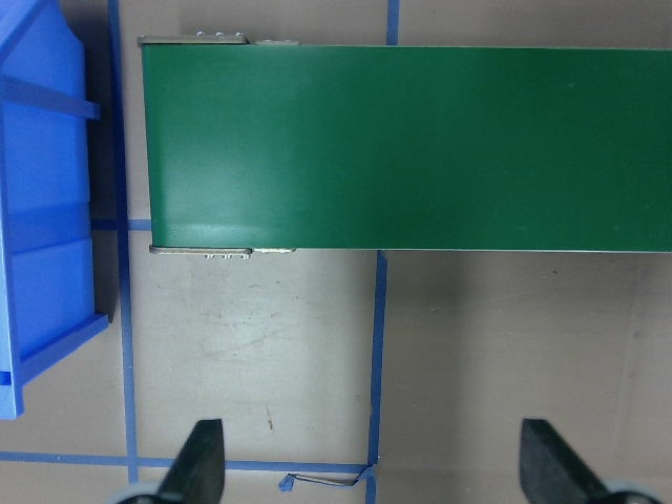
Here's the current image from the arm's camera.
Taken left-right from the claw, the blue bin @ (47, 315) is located 24.1 cm to the left.
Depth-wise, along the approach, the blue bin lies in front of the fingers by 21.7 cm.
